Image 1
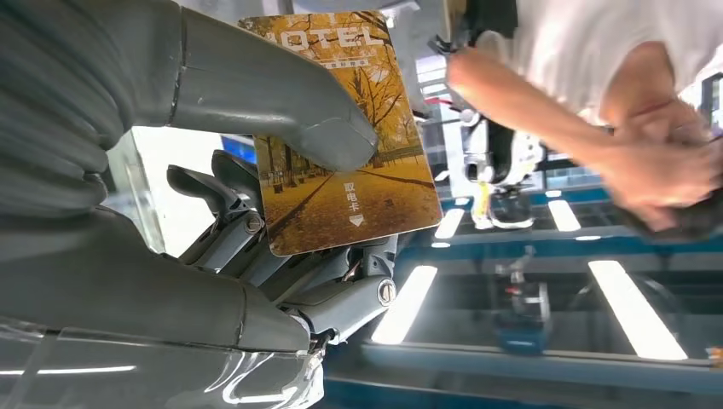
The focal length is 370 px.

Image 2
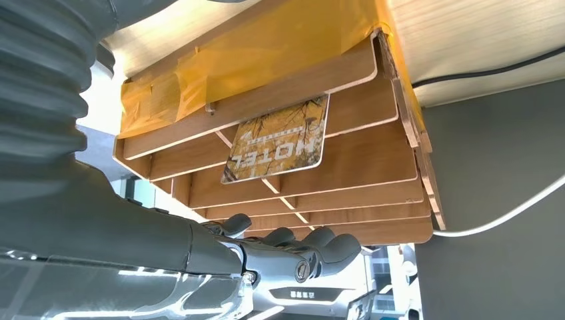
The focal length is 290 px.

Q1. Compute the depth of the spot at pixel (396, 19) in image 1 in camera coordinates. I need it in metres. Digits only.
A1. 3.49

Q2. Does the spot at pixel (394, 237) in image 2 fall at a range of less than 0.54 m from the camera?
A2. yes

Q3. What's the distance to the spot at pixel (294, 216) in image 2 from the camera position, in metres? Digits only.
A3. 0.26

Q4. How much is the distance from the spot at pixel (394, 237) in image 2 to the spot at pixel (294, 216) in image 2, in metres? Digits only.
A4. 0.09

